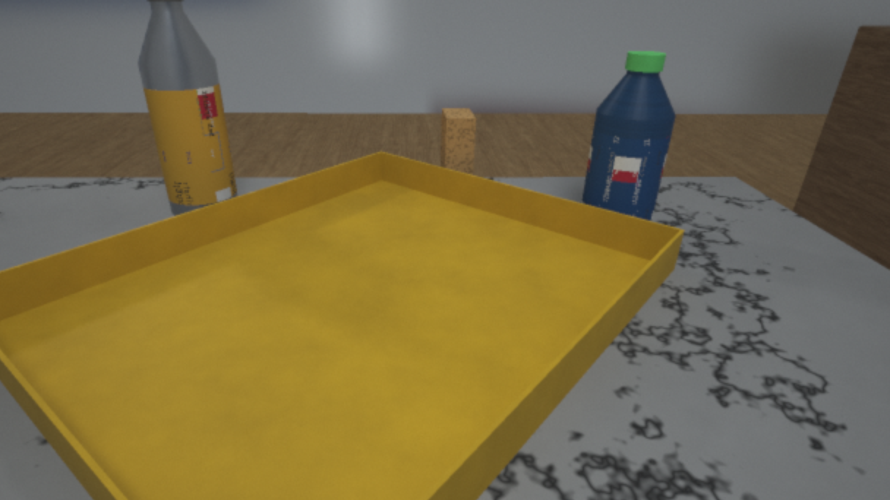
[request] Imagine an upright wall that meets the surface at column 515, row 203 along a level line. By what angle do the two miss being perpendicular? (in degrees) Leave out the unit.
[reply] 90
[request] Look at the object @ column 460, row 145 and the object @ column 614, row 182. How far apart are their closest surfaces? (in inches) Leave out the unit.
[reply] 4.7
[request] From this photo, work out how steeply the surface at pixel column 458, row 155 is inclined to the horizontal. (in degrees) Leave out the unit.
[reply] 90
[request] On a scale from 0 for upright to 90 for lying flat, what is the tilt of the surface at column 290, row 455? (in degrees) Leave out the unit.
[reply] 90
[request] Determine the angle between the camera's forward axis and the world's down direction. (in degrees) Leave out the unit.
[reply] 63
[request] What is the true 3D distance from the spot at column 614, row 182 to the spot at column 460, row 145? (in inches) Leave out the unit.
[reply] 6.5
